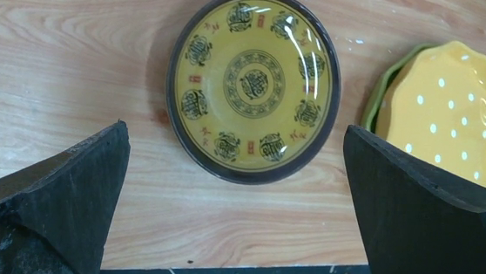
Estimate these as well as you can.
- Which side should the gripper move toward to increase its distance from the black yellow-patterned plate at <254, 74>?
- left
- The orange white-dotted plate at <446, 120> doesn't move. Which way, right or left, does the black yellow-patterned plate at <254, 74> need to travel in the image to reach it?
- right
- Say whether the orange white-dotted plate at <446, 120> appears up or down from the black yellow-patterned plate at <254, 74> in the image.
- down
